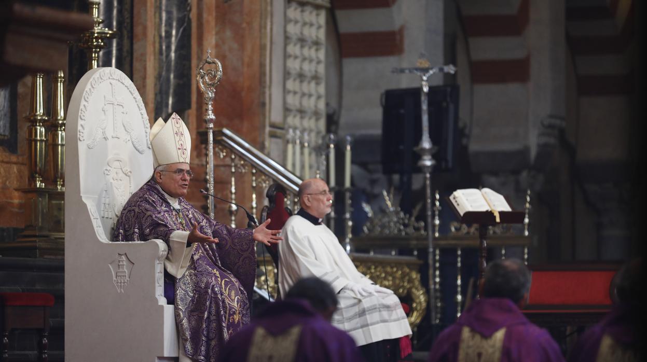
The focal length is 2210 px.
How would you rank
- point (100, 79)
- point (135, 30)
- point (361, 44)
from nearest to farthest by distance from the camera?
1. point (100, 79)
2. point (135, 30)
3. point (361, 44)

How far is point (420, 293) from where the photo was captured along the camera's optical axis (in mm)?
20453

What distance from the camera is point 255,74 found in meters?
22.5

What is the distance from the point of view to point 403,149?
23859mm

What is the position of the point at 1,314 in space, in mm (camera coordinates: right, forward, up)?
(-1804, 12367, -748)

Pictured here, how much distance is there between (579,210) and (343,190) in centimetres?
1367

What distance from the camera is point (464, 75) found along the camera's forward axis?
3148cm

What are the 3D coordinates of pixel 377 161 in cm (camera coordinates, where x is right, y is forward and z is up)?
(68, 2745, 25)

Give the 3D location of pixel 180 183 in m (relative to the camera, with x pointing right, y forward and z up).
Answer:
(-0.88, 13.58, -0.01)

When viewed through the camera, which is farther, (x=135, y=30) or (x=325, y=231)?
(x=135, y=30)

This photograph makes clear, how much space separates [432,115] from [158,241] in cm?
1180

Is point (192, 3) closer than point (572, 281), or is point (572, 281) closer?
point (572, 281)

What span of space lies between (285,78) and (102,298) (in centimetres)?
1128

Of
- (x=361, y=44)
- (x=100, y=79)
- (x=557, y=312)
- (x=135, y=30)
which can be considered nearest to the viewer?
(x=100, y=79)

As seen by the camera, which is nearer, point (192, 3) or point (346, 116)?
point (192, 3)

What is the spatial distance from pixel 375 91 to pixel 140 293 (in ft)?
50.7

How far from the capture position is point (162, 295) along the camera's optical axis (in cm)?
1245

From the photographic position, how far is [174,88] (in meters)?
20.8

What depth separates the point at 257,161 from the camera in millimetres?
17922

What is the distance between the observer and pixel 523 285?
8.86 m

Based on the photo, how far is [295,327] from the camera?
25.8ft

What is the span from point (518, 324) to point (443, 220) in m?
18.4

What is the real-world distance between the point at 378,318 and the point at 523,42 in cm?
1675
